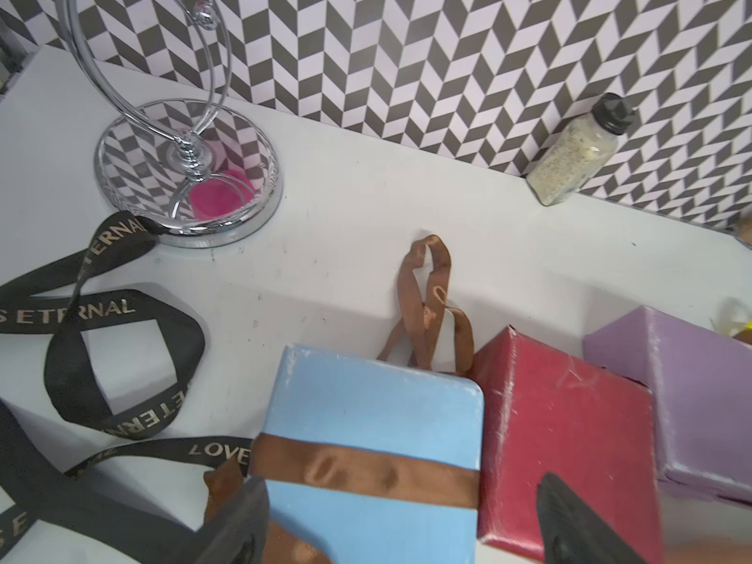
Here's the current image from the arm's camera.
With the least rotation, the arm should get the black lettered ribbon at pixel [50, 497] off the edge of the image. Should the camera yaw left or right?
Right.
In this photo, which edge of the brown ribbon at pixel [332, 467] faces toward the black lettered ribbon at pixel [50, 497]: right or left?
Left.
